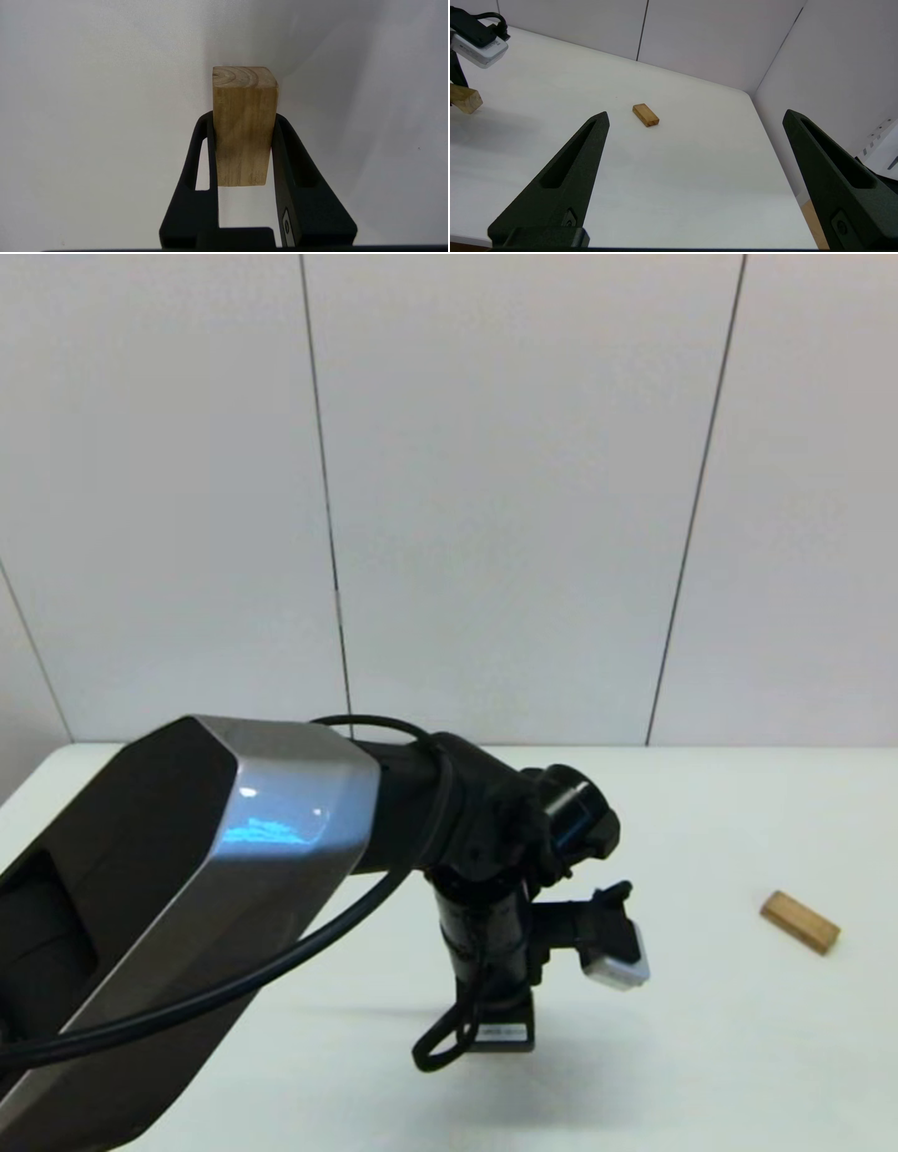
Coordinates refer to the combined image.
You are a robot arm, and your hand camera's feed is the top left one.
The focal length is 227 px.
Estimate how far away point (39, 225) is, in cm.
27.8
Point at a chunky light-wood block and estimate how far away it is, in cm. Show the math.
Pixel: (244, 126)
Edge pixels: (213, 126), (273, 126)
Size in the image = 273 − 213 = 60 px
Real size ≈ 2.8 cm
Distance = focal length × real size / size in the image = 227 × 2.8 / 60 = 10.6 cm
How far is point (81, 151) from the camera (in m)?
0.191
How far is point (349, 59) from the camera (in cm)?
12.0
